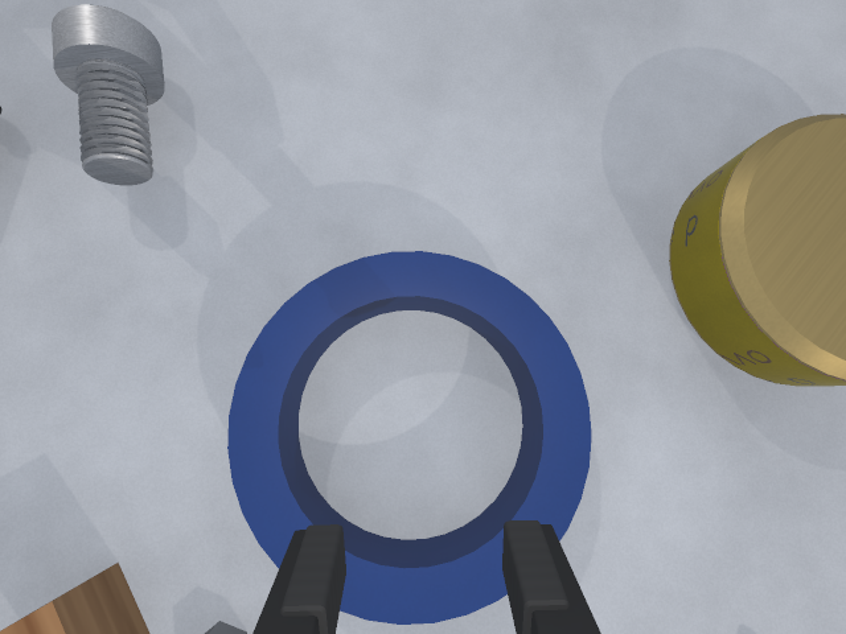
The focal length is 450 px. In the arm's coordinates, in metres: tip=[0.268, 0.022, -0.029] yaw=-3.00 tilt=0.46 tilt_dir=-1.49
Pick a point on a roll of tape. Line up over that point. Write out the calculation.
Roll of tape: pixel (459, 554)
Spot straight below the gripper: (417, 485)
Offset right in the picture ≈ 0.011 m
Offset up in the picture ≈ -0.014 m
Picture right, in the arm's axes = (cos(yaw), sin(yaw)) = (cos(-3.00), sin(-3.00)) = (-0.990, -0.141)
Picture up, in the arm's axes = (-sin(yaw), cos(yaw)) = (0.141, -0.990)
Move = offset right × picture right + offset up × picture up = 0.011 × (-0.990, -0.141) + (-0.014) × (0.141, -0.990) = (-0.013, 0.012) m
Target = tip + move = (0.268, 0.022) + (-0.013, 0.012) = (0.255, 0.034) m
Length of the move = √((-0.013)² + 0.012²) = 0.018 m
Already lined up (within 0.02 m)? 0.018 < 0.02, so yes
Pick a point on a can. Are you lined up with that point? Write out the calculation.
Can: pixel (771, 255)
Spot straight below the gripper: (417, 485)
Offset right in the picture ≈ 0.102 m
Offset up in the picture ≈ 0.068 m
Picture right, in the arm's axes = (cos(yaw), sin(yaw)) = (cos(-3.00), sin(-3.00)) = (-0.990, -0.141)
Picture up, in the arm's axes = (-sin(yaw), cos(yaw)) = (0.141, -0.990)
Move = offset right × picture right + offset up × picture up = 0.102 × (-0.990, -0.141) + 0.068 × (0.141, -0.990) = (-0.091, -0.082) m
Target = tip + move = (0.268, 0.022) + (-0.091, -0.082) = (0.177, -0.060) m
Length of the move = √((-0.091)² + (-0.082)²) = 0.122 m
Lined up (within 0.02 m)? 0.122 ≥ 0.02, so no
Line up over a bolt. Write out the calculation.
Bolt: pixel (110, 89)
Spot straight below the gripper: (417, 485)
Offset right in the picture ≈ -0.096 m
Offset up in the picture ≈ 0.128 m
Picture right, in the arm's axes = (cos(yaw), sin(yaw)) = (cos(-3.00), sin(-3.00)) = (-0.990, -0.141)
Picture up, in the arm's axes = (-sin(yaw), cos(yaw)) = (0.141, -0.990)
Move = offset right × picture right + offset up × picture up = -0.096 × (-0.990, -0.141) + 0.128 × (0.141, -0.990) = (0.113, -0.113) m
Target = tip + move = (0.268, 0.022) + (0.113, -0.113) = (0.381, -0.091) m
Length of the move = √(0.113² + (-0.113)²) = 0.160 m
Already lined up (within 0.02 m)? 0.160 ≥ 0.02, so no
